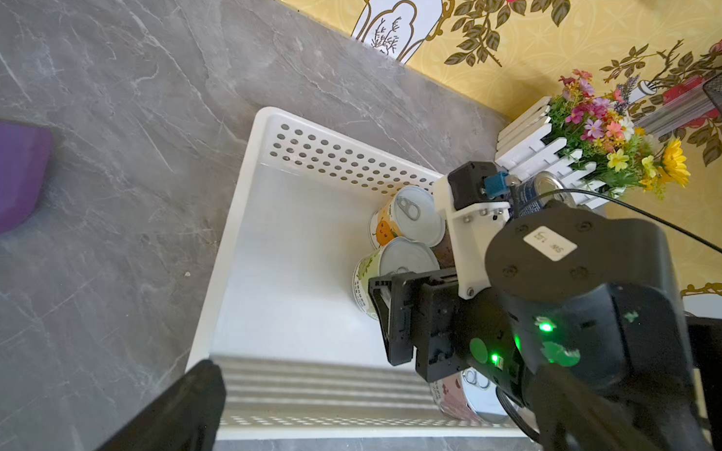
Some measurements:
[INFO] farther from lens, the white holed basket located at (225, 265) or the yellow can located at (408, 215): the yellow can
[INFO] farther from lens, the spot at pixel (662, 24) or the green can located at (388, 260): the spot at pixel (662, 24)
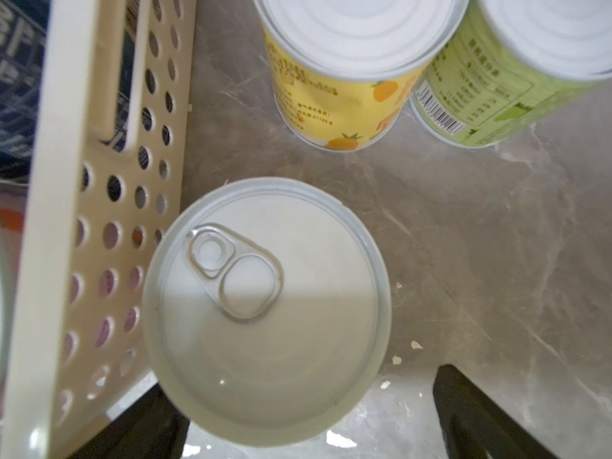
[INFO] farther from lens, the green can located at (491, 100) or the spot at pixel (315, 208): the green can located at (491, 100)
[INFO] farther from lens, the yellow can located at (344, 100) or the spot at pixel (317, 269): the yellow can located at (344, 100)
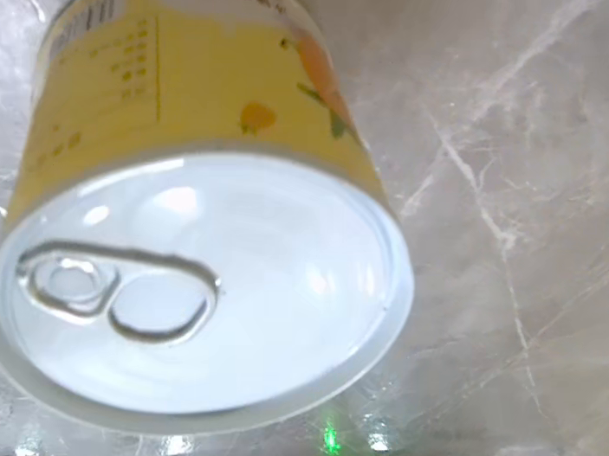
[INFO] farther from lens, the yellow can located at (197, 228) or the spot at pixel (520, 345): the spot at pixel (520, 345)
